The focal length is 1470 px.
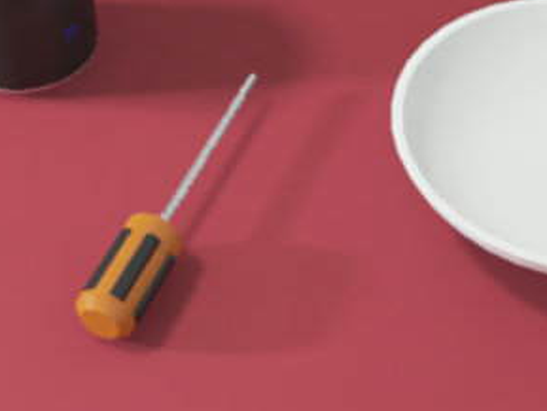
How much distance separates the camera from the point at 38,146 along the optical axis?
0.49 m

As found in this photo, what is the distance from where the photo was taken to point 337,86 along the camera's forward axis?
0.52 metres

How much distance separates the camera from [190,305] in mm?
451

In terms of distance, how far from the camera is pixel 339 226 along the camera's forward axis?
1.553ft
